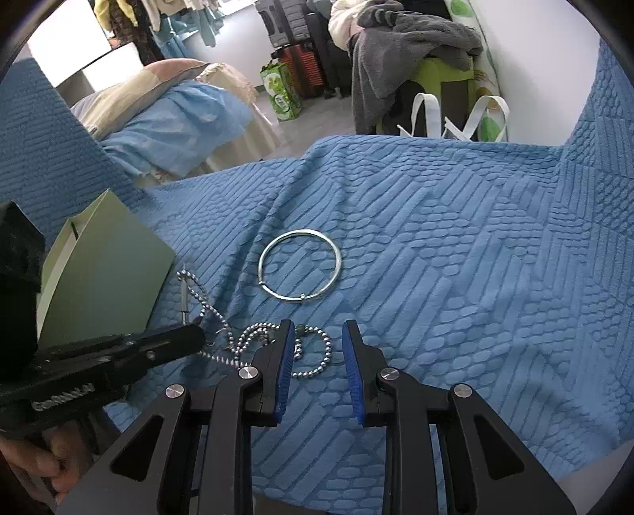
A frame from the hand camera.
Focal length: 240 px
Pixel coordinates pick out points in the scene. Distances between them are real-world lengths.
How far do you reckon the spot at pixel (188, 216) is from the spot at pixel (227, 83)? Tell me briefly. approx 23.5in
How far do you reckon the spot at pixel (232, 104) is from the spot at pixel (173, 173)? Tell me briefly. approx 10.6in
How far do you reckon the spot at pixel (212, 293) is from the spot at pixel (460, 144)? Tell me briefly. approx 11.9in
